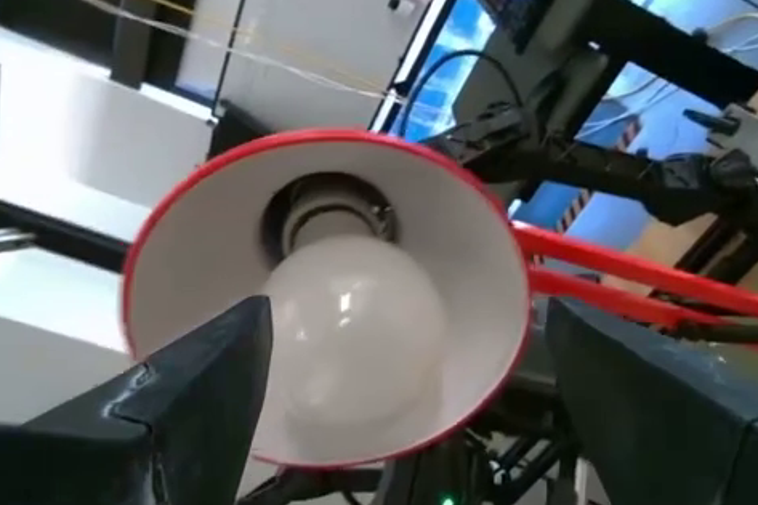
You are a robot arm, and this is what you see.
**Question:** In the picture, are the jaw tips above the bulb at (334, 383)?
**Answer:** Yes.

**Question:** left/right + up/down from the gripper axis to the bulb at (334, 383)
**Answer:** Left: 2.0 cm, down: 4.6 cm.

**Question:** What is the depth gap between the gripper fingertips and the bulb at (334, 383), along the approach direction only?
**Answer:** Roughly 3.7 cm.

